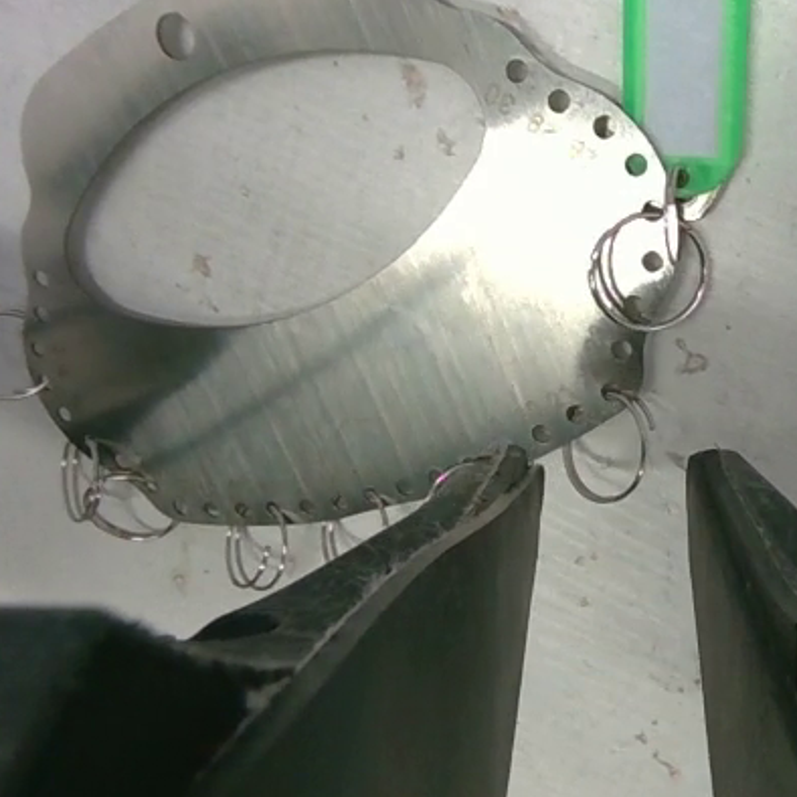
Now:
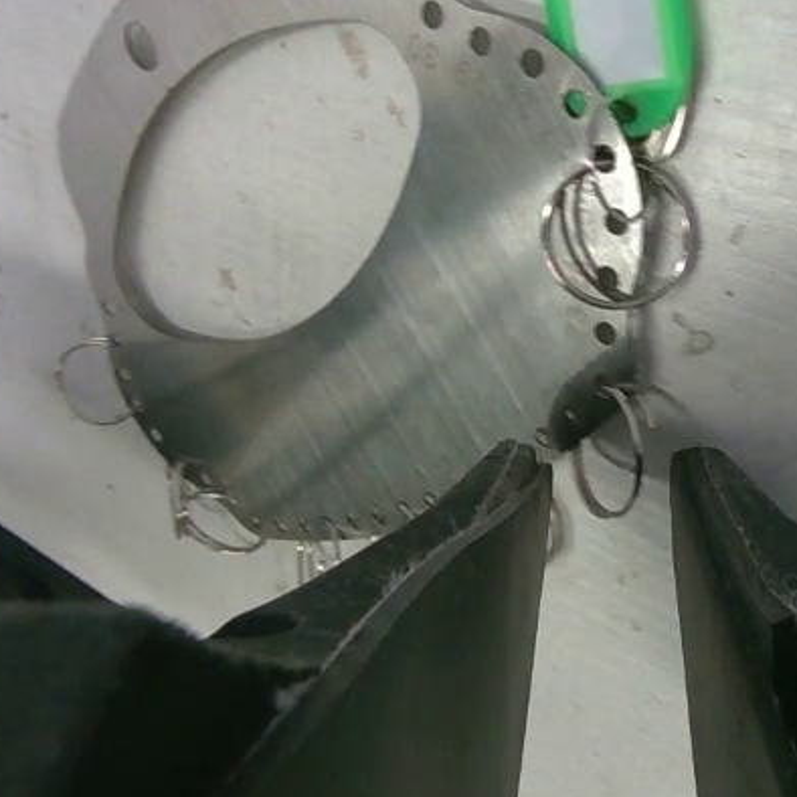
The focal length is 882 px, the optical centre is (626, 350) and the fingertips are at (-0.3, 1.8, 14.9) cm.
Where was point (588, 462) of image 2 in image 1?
[578, 457]
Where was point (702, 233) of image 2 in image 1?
[716, 279]
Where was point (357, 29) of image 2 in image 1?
[425, 66]
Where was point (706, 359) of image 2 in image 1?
[698, 377]
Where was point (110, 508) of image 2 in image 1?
out of view
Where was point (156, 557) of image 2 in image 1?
[11, 545]
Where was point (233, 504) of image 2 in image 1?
[151, 489]
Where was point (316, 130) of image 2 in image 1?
[351, 143]
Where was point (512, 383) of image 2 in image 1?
[520, 384]
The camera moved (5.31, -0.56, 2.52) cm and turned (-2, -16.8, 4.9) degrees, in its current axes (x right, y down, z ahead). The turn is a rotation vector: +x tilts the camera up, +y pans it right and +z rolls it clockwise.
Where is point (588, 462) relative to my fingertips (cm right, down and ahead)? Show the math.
Match in image 1: (578, 457)
Lens distortion: small
With the camera's turn undone = (578, 457) rotated by (2, 16.8, -4.9) degrees = (849, 421)
Disparity in x = 849 - 588 = 261 px
Pixels from centre = 849 - 626 = 223 px
Depth = (focal length * move right - pixels from centre * move ahead) / disparity = (882 * 5.31 - 223 * 2.52) / 261 = (4683.42 - 561.96) / 261 = 4121.46 / 261 = 15.8 cm
Right of the camera = (x - centre x) * depth / focal length = (588 - 626) * 15.8 / 882 = -0.7 cm
Down from the camera = (y - centre y) * depth / focal length = (462 - 350) * 15.8 / 882 = 2.0 cm
From the fingertips = (right, down, depth) - fingertips = (-0.7, 2.0, 15.8) - (-0.3, 1.8, 14.9) = (-0.4, 0.2, 0.9) cm
Would closing now pinch that exact spot? yes
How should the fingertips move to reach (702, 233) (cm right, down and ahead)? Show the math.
Match in image 1: (716, 279)
Lens distortion: small
With the camera's turn undone = (716, 279) rotated by (2, 16.8, -4.9) degrees = (986, 221)
Disparity in x = 986 - 702 = 284 px
Pixels from centre = 986 - 626 = 360 px
Depth = (focal length * move right - pixels from centre * move ahead) / disparity = (882 * 5.31 - 360 * 2.52) / 284 = (4683.42 - 907.2) / 284 = 3776.22 / 284 = 13.3 cm
Right of the camera = (x - centre x) * depth / focal length = (702 - 626) * 13.3 / 882 = 1.1 cm
Down from the camera = (y - centre y) * depth / focal length = (233 - 350) * 13.3 / 882 = -1.8 cm
From the fingertips = (right, down, depth) - fingertips = (1.1, -1.8, 13.3) - (-0.3, 1.8, 14.9) = (1.4, -3.6, -1.6) cm
Would closing now pinch that exact spot? no
